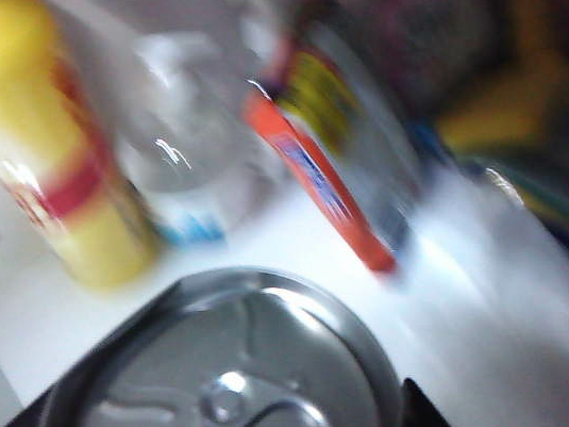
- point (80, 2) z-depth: 25.2 centimetres
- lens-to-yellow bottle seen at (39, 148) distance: 22.8 centimetres
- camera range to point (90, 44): 26.7 centimetres
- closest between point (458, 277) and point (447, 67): Point (458, 277)
